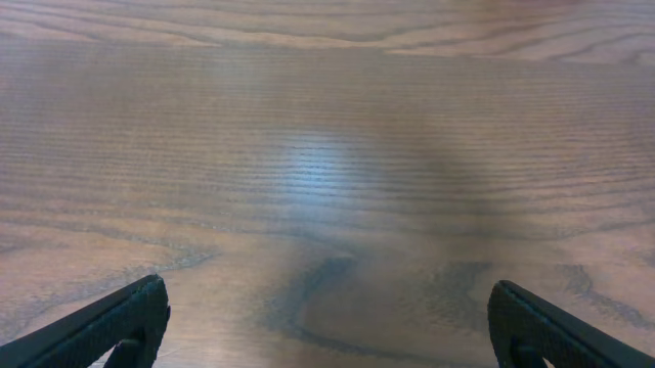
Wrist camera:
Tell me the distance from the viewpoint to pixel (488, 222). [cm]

around 20.7 centimeters

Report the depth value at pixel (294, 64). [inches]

around 10.7 inches

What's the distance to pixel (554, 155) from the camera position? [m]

around 0.234 meters

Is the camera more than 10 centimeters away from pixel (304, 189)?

yes

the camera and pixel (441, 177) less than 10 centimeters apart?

no

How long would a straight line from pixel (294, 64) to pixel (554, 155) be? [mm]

around 206 millimeters

